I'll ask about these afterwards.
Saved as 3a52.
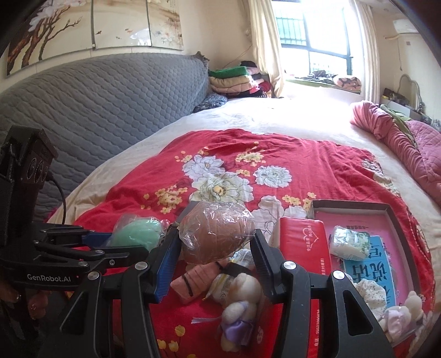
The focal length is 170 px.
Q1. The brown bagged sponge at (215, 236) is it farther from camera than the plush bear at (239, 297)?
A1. No.

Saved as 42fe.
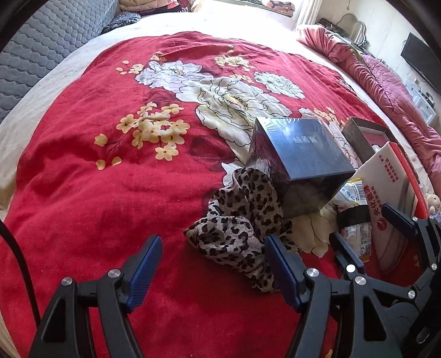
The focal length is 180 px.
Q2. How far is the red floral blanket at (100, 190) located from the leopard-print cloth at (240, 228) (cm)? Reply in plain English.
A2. The real-world distance between the red floral blanket at (100, 190) and the leopard-print cloth at (240, 228) is approximately 12.9 cm.

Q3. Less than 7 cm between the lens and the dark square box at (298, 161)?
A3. No.

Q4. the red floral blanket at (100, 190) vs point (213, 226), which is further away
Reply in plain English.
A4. Between point (213, 226) and the red floral blanket at (100, 190), the one that lies farther from the camera is the red floral blanket at (100, 190).

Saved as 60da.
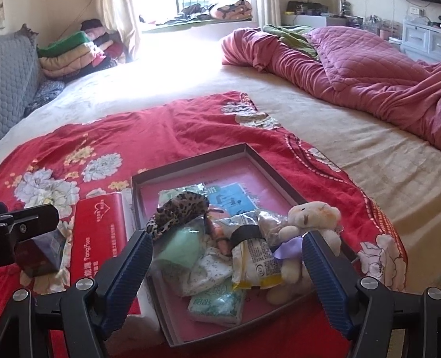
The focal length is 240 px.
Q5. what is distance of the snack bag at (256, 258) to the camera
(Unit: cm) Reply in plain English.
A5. Along the camera's viewing axis, the snack bag at (256, 258) is 24.0 cm out.

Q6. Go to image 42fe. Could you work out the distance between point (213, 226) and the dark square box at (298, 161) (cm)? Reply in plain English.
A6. In the real scene, point (213, 226) and the dark square box at (298, 161) are separated by 7.7 cm, point to point.

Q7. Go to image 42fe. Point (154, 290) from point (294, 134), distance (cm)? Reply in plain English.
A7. From point (154, 290) to point (294, 134) it is 17.2 cm.

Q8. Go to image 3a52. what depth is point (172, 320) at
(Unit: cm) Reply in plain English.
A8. Looking through the camera, point (172, 320) is about 18.1 cm away.

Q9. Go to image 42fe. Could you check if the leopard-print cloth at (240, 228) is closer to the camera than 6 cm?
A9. No.

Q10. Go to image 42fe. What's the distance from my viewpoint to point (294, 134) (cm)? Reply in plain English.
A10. The distance from the camera to point (294, 134) comes out to 14.1 cm.

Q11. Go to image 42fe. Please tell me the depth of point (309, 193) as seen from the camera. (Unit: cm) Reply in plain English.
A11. The picture puts point (309, 193) at a depth of 13.2 cm.

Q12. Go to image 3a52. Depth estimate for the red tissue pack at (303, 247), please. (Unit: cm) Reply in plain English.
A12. The red tissue pack at (303, 247) lies at roughly 16.9 cm from the camera.

